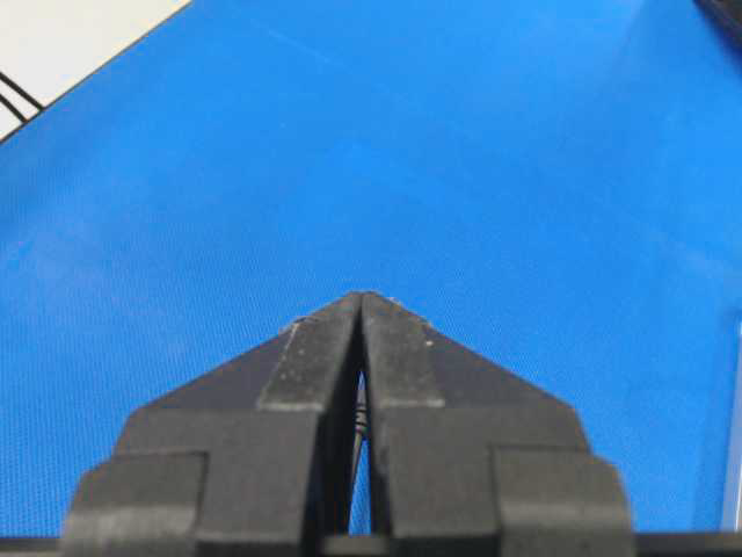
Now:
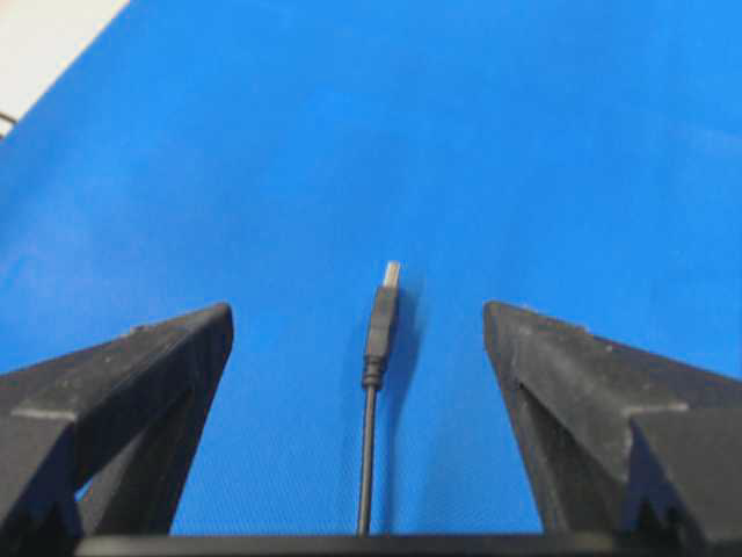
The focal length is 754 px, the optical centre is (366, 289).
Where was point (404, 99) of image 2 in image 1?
[427, 162]
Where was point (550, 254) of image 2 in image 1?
[545, 337]
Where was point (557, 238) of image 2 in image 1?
[553, 323]
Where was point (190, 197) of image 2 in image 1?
[208, 210]
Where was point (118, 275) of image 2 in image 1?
[125, 270]
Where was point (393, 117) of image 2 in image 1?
[415, 178]
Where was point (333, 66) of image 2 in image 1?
[365, 117]
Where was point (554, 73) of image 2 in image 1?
[571, 170]
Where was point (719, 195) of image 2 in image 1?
[706, 315]
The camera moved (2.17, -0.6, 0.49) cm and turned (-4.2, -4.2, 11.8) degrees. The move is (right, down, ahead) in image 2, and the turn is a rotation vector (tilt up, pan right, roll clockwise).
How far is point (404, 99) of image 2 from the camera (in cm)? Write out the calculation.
Match in image 1: (427, 162)
Lens distortion: small
Without the rotation = (427, 162) rotated by (4.2, 4.2, -11.8) degrees = (450, 88)
Disparity in x = 450 - 404 = 46 px
Pixels from centre = 450 - 366 = 84 px
Depth = (focal length * move right - pixels from centre * move ahead) / disparity = (754 * 2.17 - 84 * 0.49) / 46 = (1636.18 - 41.16) / 46 = 1595.02 / 46 = 34.7 cm
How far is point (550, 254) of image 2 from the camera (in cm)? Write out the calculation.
Match in image 1: (545, 337)
Lens distortion: small
Without the rotation = (545, 337) rotated by (4.2, 4.2, -11.8) degrees = (605, 238)
Disparity in x = 605 - 550 = 55 px
Pixels from centre = 605 - 366 = 239 px
Depth = (focal length * move right - pixels from centre * move ahead) / disparity = (754 * 2.17 - 239 * 0.49) / 55 = (1636.18 - 117.11) / 55 = 1519.07 / 55 = 27.6 cm
